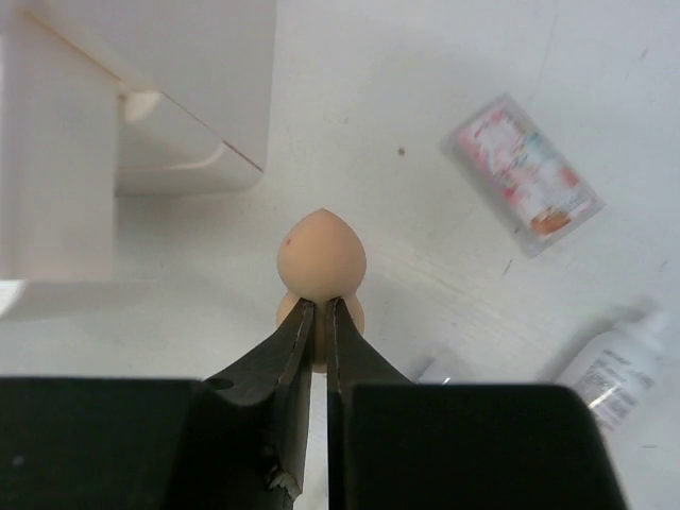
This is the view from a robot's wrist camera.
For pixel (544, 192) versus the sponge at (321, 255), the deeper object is pixel (544, 192).
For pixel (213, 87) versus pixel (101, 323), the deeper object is pixel (101, 323).
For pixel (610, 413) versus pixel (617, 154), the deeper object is pixel (617, 154).
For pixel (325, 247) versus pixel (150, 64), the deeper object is pixel (150, 64).
